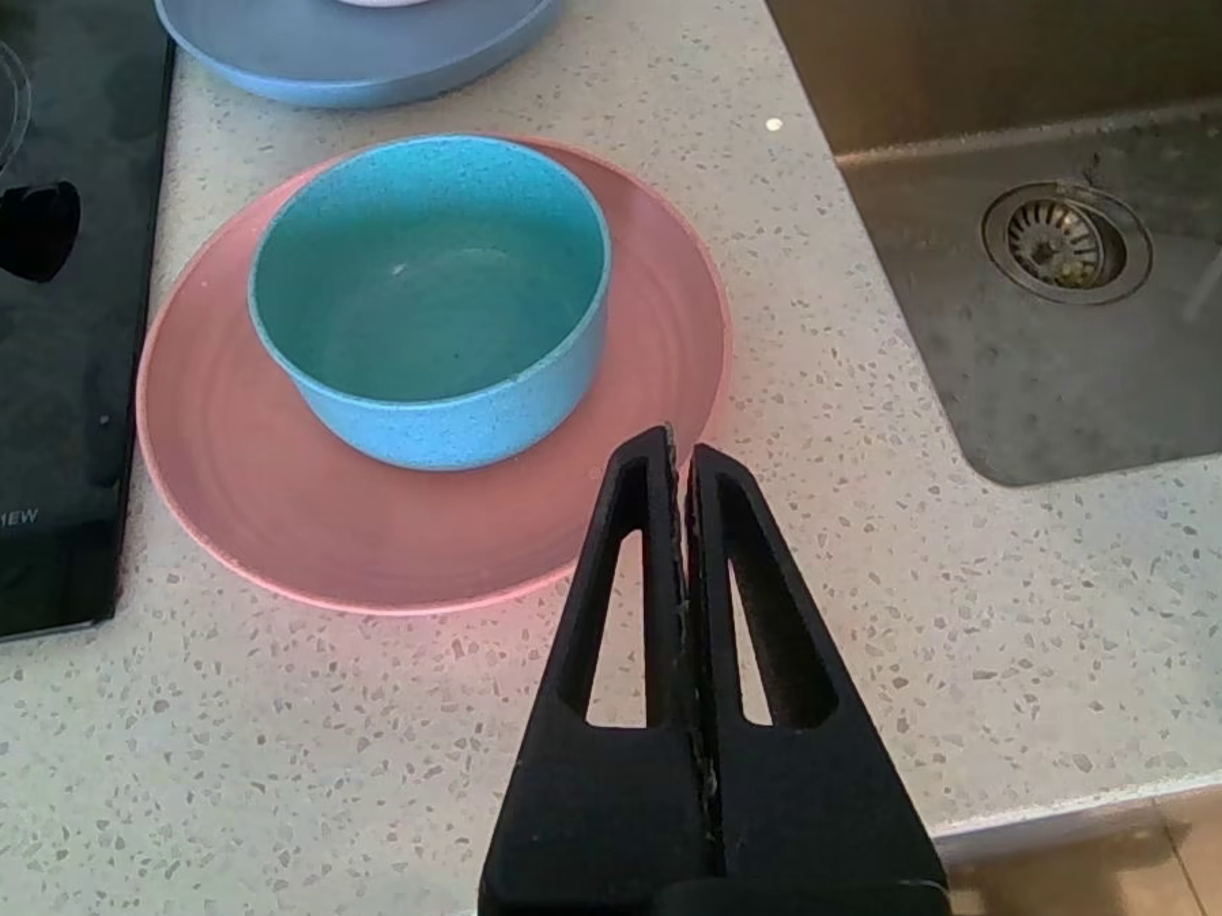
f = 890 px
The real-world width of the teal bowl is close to 0.119 m.
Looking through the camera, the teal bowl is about 0.344 m away.
